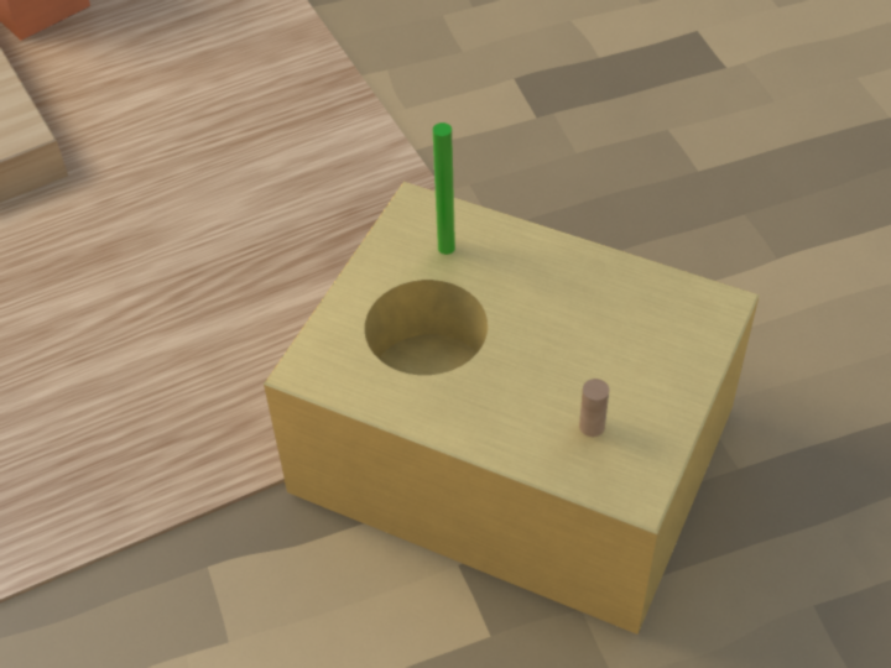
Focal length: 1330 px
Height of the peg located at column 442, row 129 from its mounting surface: 1.5 inches
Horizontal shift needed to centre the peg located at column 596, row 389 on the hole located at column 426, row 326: 1.8 inches
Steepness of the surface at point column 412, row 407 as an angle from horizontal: 0 deg
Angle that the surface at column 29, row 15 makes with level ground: 90 deg
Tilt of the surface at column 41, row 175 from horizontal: 90 deg
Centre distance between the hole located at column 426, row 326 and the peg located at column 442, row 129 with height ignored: 1.0 inches
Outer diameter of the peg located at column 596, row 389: 0.2 inches
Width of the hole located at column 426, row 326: 1.1 inches
